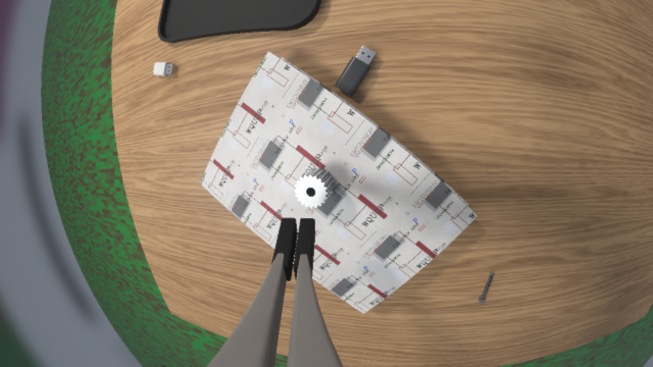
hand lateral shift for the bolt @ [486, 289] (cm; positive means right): +17.9
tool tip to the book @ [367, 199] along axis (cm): 4.0
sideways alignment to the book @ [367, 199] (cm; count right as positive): +4.6
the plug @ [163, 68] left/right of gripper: left
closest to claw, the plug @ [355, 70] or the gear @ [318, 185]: gear
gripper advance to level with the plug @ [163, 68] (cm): 14.5
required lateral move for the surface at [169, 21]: left
